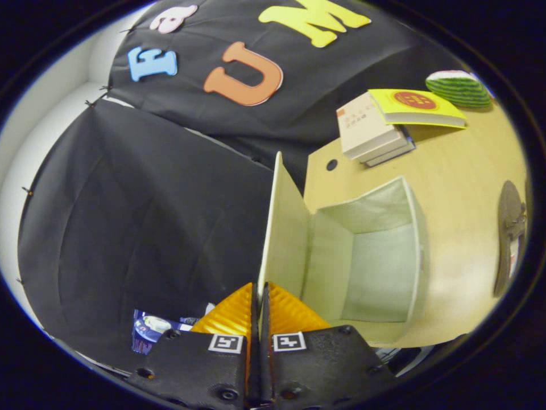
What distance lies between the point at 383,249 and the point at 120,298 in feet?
3.557

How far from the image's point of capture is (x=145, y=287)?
0.675 metres

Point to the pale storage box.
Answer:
(419, 251)

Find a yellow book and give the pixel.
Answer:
(417, 109)

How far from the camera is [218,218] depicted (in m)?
0.930

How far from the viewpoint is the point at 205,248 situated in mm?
884

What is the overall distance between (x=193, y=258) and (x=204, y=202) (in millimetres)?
336

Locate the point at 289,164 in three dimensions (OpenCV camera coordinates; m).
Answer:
(0.097, -0.273, 1.069)

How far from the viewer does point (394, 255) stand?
0.331 m

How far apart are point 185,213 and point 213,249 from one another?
0.831ft

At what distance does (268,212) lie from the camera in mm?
1061

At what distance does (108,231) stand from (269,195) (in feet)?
2.971

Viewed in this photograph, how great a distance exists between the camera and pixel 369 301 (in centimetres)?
31.4

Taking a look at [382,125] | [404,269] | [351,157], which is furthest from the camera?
[351,157]

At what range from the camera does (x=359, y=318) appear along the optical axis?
304 mm

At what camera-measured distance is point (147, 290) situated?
0.677 meters

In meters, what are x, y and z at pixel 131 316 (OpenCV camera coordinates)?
(-0.694, 0.636, 0.550)

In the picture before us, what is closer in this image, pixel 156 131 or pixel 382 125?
pixel 382 125

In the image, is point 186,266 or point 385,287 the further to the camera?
point 186,266
